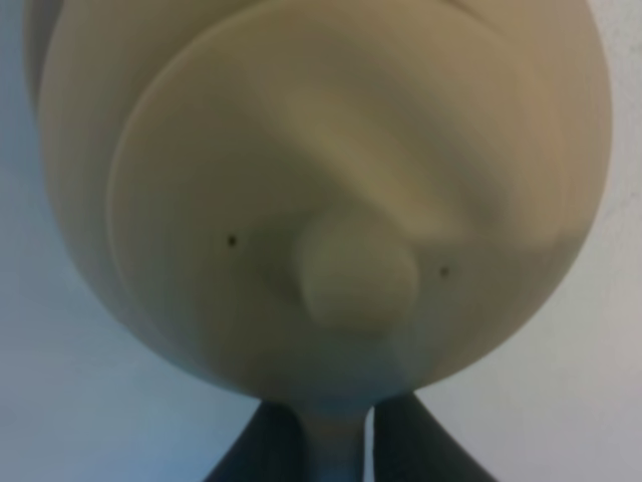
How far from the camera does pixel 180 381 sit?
0.626 ft

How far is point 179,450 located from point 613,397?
0.481 ft

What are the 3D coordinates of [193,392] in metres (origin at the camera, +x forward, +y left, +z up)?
(0.193, 0.040, -0.048)

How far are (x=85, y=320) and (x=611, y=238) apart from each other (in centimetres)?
15.1

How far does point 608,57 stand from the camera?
5.64 inches

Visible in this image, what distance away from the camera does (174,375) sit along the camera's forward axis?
0.189 metres

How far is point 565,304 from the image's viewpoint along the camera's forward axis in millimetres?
184

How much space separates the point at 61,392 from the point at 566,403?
0.538 ft

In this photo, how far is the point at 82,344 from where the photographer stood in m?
0.183

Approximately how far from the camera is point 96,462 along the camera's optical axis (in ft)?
0.690

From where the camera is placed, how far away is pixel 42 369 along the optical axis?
18.8 centimetres

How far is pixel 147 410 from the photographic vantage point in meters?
0.198

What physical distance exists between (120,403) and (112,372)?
0.044 feet

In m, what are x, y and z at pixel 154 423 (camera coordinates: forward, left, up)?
(0.201, 0.054, -0.061)
